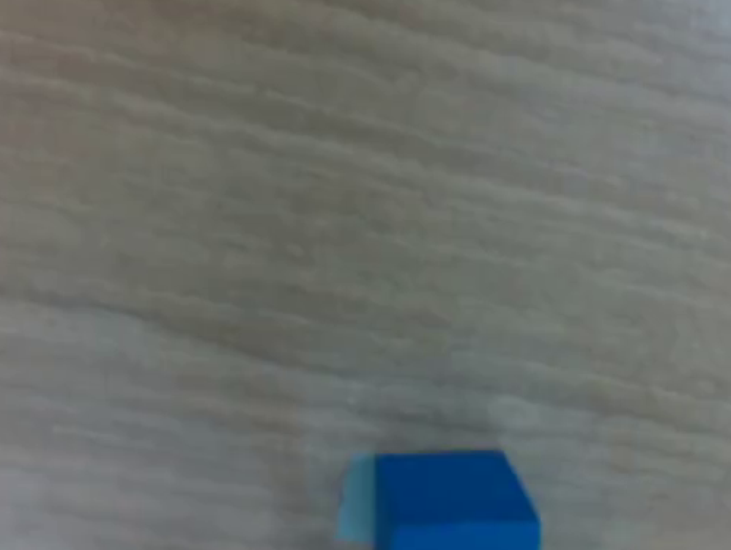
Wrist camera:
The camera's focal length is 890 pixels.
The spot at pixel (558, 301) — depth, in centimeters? 16.4
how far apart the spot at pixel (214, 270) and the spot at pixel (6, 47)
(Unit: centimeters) 4.8
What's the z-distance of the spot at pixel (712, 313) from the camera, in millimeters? 167
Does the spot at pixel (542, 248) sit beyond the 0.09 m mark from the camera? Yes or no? yes
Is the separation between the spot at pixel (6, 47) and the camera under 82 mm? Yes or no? no
